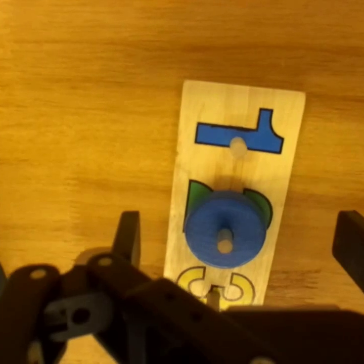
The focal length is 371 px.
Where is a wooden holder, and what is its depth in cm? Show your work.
Location: (279, 132)
Edge pixels: (172, 189), (284, 202)
Span in pixels = √((284 − 172)² + (202 − 189)²) = 113 px
Actual span ≈ 5.6 cm
Depth = focal length × actual span ÷ span in pixels = 371 × 5.6 ÷ 113 = 18.4 cm
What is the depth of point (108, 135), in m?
0.185
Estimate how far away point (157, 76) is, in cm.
17.3
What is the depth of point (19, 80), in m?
0.182
